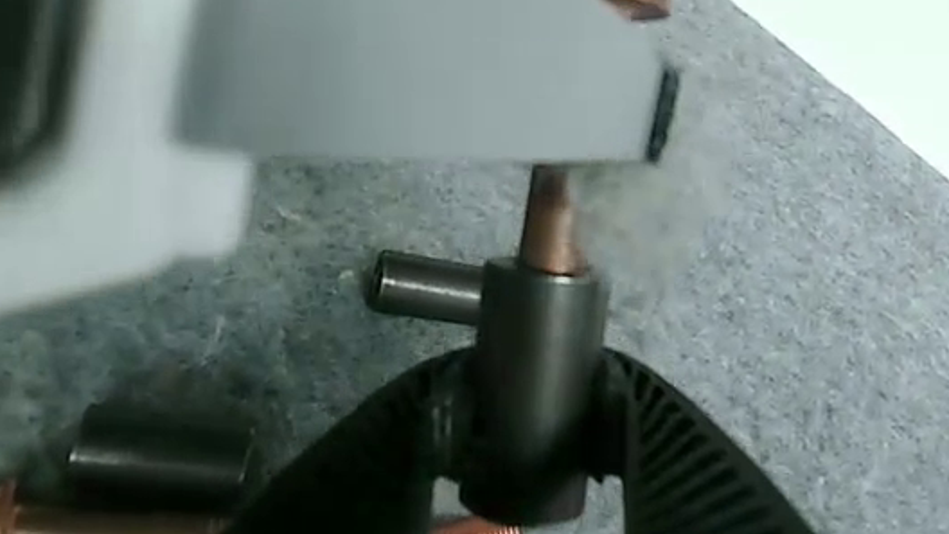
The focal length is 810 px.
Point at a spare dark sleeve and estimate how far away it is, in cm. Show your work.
Pixel: (421, 286)
Endpoints: (420, 317), (428, 258)
Apparent size = sqrt((428 - 420)^2 + (317 - 258)^2) = 60 px
Real size: about 1.6 cm
Distance from the camera = focal length * real size / apparent size = 810 * 1.6 / 60 = 21.6 cm
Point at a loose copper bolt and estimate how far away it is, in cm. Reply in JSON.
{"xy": [74, 525], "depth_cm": 15.4}
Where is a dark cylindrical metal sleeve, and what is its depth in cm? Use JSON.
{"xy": [538, 322], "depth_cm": 10.7}
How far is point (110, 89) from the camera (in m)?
0.049
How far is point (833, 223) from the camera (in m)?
0.353
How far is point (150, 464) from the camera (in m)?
0.161
